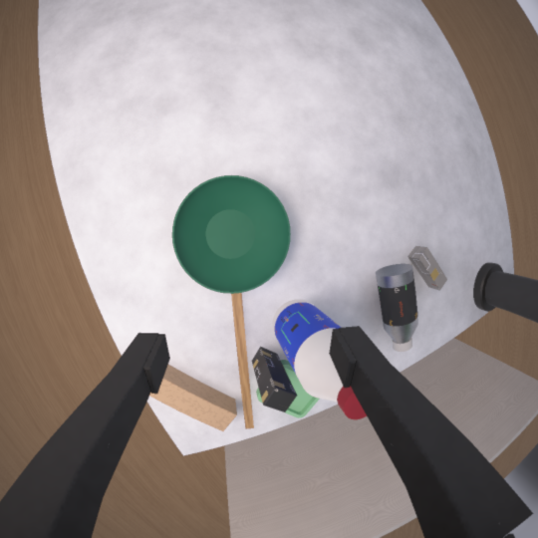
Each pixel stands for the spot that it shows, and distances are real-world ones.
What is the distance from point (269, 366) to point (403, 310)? 18 centimeters
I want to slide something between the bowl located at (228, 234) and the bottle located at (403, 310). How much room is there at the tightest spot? 13 centimeters
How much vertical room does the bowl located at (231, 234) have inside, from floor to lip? 3 centimeters
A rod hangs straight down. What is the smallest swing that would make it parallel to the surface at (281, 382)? 0 degrees
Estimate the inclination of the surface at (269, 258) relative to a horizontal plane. 47 degrees
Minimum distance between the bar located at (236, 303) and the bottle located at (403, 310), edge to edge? 17 centimeters
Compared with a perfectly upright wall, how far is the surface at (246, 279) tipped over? 40 degrees
